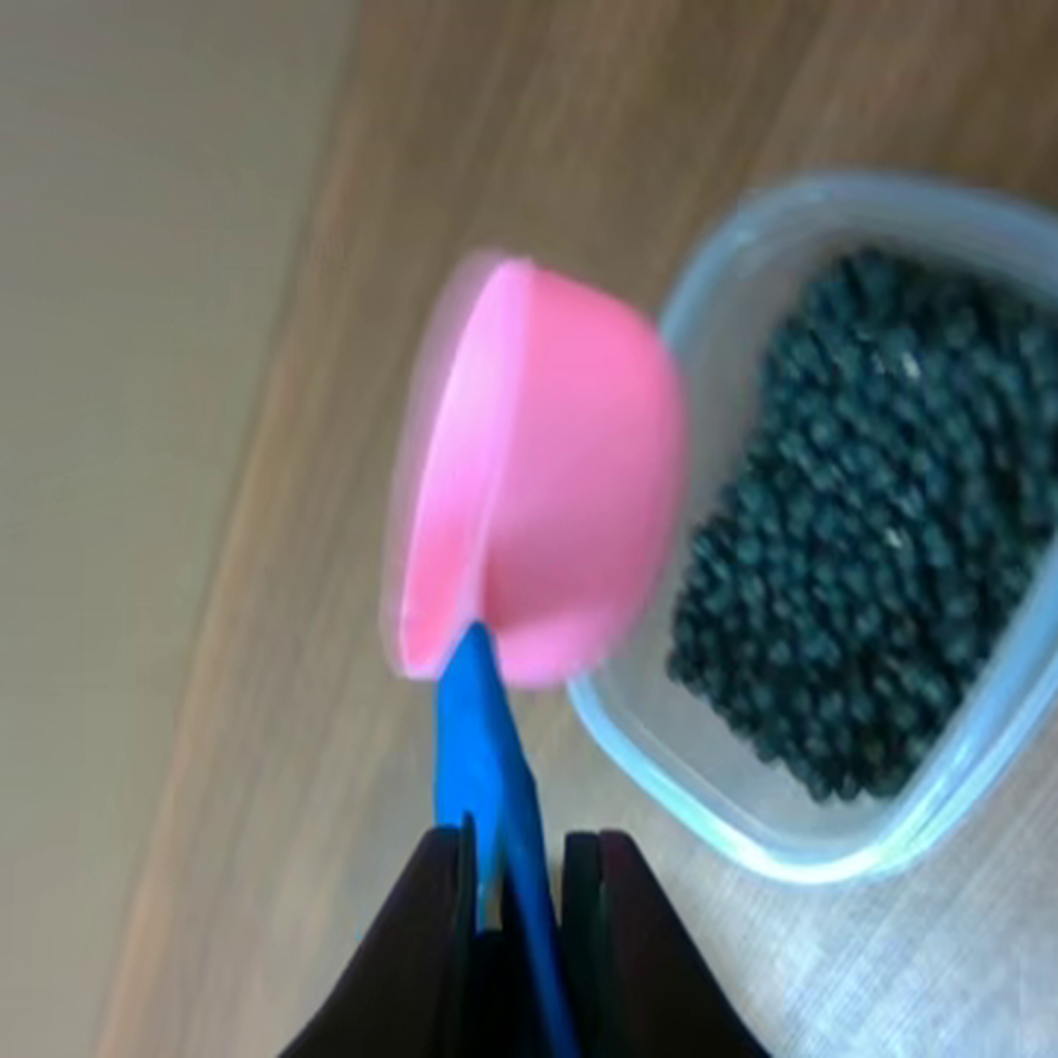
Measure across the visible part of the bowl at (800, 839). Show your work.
True size: about 15.6 cm
Edge pixels: (795, 879), (965, 188)
Size in the image = sqrt((965 - 795)^2 + (879 - 188)^2) = 712 px
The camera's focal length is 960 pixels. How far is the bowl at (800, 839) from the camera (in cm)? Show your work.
Distance = focal length * true size / size in the image = 960 * 15.6 / 712 = 21.0 cm
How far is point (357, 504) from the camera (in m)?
0.457
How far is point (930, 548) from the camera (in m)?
0.238
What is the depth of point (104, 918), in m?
0.623
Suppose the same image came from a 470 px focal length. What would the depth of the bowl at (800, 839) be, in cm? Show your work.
Distance = focal length * true size / size in the image = 470 * 15.6 / 712 = 10.3 cm
